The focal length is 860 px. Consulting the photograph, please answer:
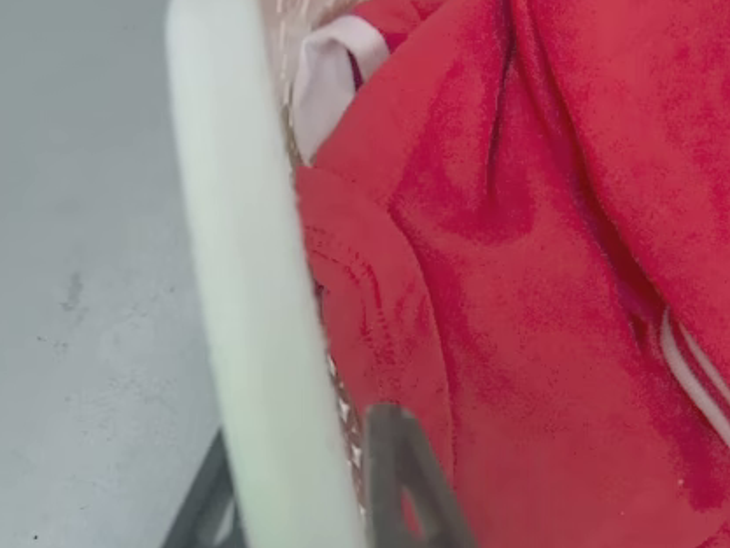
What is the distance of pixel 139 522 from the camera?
0.432m

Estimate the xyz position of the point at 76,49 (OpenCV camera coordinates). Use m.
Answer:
(-0.148, -0.114, 0.449)

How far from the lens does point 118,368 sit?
0.436m

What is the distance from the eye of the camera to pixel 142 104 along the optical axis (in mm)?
446

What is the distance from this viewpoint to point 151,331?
1.439 feet

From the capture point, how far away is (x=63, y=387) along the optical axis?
0.433 m

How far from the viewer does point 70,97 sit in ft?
1.467

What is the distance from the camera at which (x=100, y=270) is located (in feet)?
1.445

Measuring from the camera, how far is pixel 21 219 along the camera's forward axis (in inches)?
17.32

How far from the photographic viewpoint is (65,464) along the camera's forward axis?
0.430 metres
